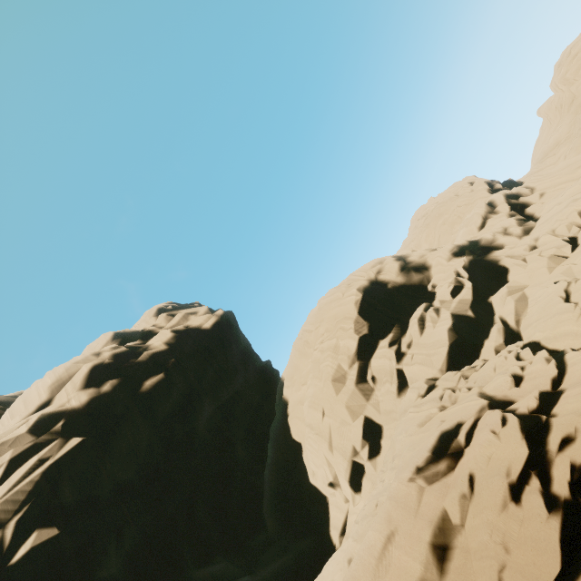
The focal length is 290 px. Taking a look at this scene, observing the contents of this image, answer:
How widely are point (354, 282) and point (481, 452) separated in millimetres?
15906

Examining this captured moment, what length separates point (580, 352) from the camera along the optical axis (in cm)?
926

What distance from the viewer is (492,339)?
1415cm

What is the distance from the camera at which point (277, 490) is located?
61.5ft

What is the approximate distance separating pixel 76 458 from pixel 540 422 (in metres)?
23.7

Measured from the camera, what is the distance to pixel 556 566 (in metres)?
5.75

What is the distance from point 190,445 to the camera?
22672mm

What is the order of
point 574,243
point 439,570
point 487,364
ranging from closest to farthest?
point 439,570 < point 487,364 < point 574,243

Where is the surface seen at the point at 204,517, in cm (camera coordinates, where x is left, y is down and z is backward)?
(567, 1503, -1920)

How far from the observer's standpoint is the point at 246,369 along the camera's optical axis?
32531 millimetres

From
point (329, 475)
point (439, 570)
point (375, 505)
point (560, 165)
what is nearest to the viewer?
point (439, 570)

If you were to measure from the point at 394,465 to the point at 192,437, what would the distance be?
18.1 meters

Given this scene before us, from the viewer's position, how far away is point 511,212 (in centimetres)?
2759

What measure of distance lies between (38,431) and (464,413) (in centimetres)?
2532

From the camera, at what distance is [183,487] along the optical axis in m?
20.2

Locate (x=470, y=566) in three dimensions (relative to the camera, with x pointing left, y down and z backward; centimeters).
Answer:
(-425, 651, -684)

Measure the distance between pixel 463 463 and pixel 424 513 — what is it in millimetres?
1713

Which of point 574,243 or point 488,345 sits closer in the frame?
point 488,345

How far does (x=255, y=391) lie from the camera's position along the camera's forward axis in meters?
30.9

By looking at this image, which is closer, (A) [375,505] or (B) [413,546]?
(B) [413,546]

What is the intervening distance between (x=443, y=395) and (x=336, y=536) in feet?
31.7

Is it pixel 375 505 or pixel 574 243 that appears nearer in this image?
pixel 375 505

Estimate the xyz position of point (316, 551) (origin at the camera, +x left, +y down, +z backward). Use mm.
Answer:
(-1327, 13385, -14898)
